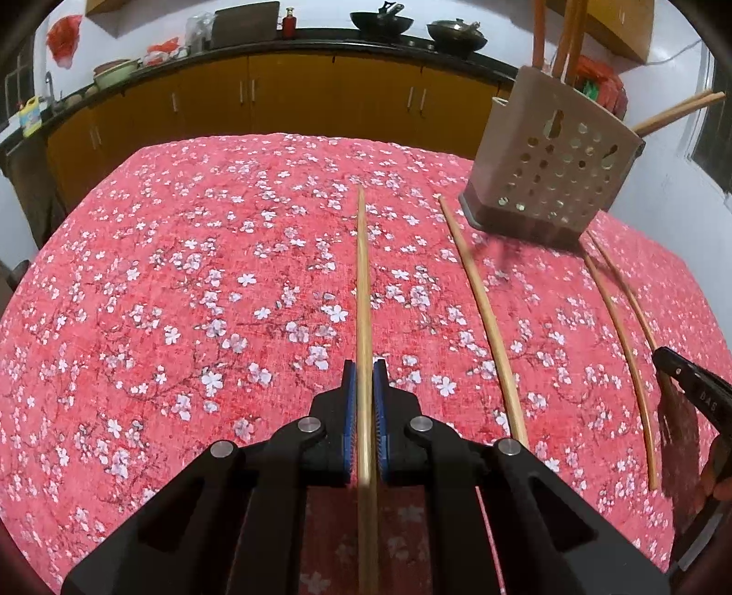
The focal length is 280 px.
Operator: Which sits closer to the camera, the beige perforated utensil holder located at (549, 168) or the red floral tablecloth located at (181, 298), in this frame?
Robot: the red floral tablecloth
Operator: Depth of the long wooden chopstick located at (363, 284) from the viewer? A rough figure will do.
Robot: 159 mm
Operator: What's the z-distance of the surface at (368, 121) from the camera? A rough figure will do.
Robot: 1110 mm
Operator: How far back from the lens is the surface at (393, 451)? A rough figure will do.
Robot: 70 mm
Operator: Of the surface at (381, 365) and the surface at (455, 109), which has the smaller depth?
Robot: the surface at (381, 365)
